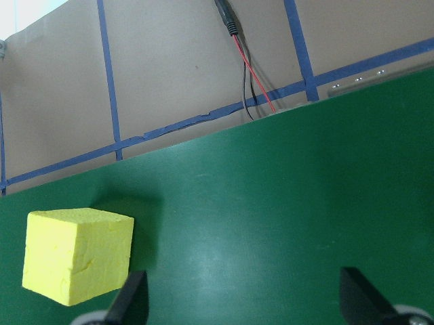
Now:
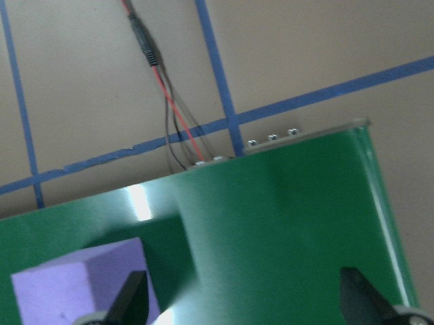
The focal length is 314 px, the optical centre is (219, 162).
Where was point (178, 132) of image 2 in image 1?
[254, 96]
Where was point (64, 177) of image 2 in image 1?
[144, 143]
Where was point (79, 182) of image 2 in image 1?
[157, 147]
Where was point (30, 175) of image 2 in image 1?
[113, 142]
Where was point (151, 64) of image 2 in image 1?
[231, 33]
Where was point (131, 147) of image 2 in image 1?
[207, 113]
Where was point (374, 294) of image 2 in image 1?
on the gripper
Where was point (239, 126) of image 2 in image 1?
[317, 88]
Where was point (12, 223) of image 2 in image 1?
[101, 173]
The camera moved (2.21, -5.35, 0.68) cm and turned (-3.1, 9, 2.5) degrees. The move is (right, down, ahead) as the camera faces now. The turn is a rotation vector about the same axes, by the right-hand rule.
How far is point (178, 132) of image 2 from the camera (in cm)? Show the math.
Same point in image 1: (254, 96)
Lens distortion: small
Corrected for the turn = (254, 96) rotated by (3.1, -9, -2.5) degrees = (201, 78)
Parallax in y = 78 - 132 = -54 px
Pixels from centre = 78 - 162 = -84 px
Depth = (focal length * move down - pixels from centre * move ahead) / parallax = (314 * (-5.35) - (-84) * 0.68) / (-54) = (-1679.9 - (-57.12)) / (-54) = -1622.78 / (-54) = 30.1 cm
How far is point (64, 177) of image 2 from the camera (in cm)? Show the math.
Same point in image 1: (144, 143)
Lens distortion: small
Corrected for the turn = (144, 143) rotated by (3.1, -9, -2.5) degrees = (88, 129)
Parallax in y = 129 - 177 = -48 px
Pixels from centre = 129 - 162 = -33 px
Depth = (focal length * move down - pixels from centre * move ahead) / parallax = (314 * (-5.35) - (-33) * 0.68) / (-48) = (-1679.9 - (-22.44)) / (-48) = -1657.46 / (-48) = 34.5 cm
